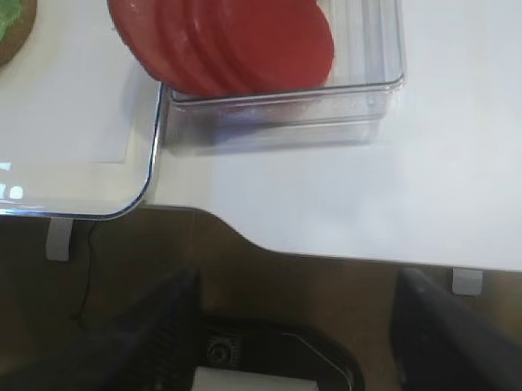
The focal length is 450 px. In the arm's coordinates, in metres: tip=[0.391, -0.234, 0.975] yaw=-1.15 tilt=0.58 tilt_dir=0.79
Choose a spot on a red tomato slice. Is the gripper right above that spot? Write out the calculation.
Red tomato slice: pixel (279, 41)
Where the gripper would land: (353, 290)
Error right in the image ≈ -0.038 m
Error up in the image ≈ 0.143 m
Image right, in the arm's axes = (cos(yaw), sin(yaw)) = (cos(-1.15), sin(-1.15)) = (0.408, -0.913)
Image up, in the arm's axes = (-sin(yaw), cos(yaw)) = (0.913, 0.408)
Move = error right × image right + error up × image up = -0.038 × (0.408, -0.913) + 0.143 × (0.913, 0.408) = (0.115, 0.093) m
New position = tip + move = (0.391, -0.234) + (0.115, 0.093) = (0.506, -0.141) m
Length of the move = √(0.115² + 0.093²) = 0.148 m
Lined up (within 0.02 m)? 0.148 ≥ 0.02, so no
